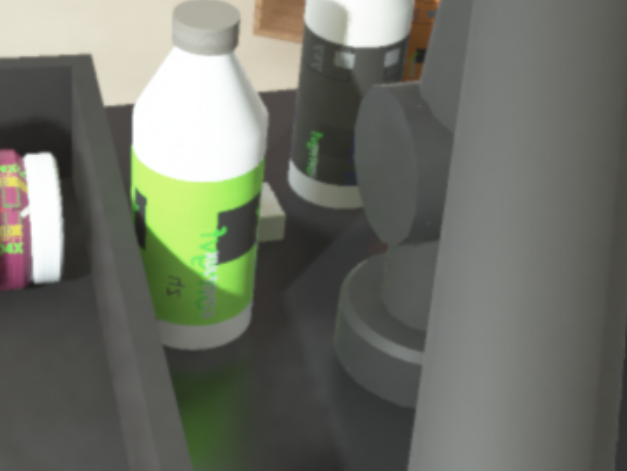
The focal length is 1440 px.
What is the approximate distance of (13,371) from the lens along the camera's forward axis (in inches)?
26.78

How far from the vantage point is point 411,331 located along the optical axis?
68.4 centimetres

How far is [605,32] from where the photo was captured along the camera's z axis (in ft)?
1.413

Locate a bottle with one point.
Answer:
(199, 180)

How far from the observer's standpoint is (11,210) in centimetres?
68.7

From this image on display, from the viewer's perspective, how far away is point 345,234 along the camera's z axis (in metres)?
0.805

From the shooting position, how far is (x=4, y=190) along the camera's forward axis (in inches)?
27.12

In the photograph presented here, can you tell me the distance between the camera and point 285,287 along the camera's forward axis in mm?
760
